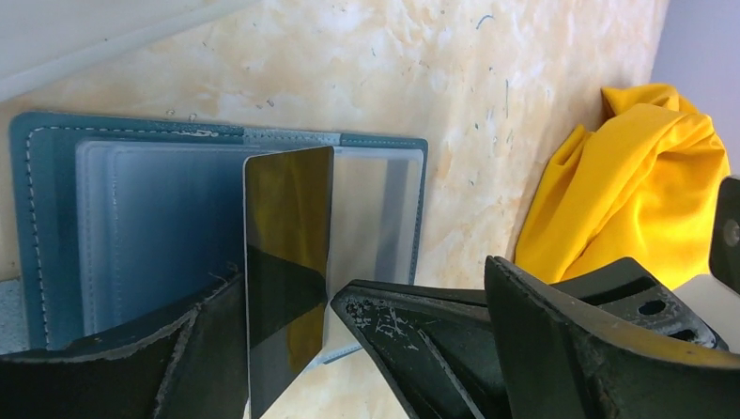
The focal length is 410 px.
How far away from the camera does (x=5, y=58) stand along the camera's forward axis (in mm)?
94

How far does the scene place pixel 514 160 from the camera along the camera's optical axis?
0.939 ft

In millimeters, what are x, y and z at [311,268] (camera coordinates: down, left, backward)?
(22, 22, -155)

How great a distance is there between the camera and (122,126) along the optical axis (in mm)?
113

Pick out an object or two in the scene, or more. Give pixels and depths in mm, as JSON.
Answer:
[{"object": "card holder", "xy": [50, 224], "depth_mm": 105}, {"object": "credit card", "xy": [287, 252], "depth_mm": 138}, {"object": "marbled table", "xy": [393, 64], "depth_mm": 183}]

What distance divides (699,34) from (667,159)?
37.2cm

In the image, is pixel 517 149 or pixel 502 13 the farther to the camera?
pixel 517 149

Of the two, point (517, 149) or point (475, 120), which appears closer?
point (475, 120)

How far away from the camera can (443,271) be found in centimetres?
24.8

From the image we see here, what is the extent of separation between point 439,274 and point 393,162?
8.4 cm

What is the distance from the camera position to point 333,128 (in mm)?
166

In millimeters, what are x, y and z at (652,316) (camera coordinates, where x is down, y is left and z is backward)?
(33, -88, -124)

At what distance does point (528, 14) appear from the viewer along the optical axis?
26.1 cm

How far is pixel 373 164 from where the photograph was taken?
186mm

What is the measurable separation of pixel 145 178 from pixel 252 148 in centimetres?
3.6

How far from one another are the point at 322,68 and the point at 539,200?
0.23 metres

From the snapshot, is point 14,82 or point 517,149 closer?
point 14,82

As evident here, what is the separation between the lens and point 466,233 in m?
0.26
